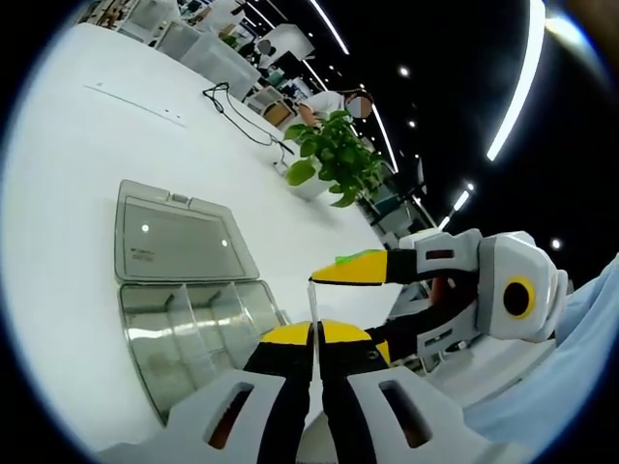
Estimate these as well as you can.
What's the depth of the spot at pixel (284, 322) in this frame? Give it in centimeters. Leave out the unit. 20.6
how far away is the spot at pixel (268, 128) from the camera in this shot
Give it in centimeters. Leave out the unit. 95.8
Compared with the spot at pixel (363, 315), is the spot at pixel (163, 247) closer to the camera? yep
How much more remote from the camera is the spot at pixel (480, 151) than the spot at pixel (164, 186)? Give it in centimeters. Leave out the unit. 241.3
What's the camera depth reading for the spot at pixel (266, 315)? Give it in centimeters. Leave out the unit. 21.0
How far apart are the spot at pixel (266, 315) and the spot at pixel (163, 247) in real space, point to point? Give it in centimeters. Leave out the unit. 13.1
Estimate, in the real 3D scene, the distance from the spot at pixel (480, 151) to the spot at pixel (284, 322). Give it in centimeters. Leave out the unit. 423.5
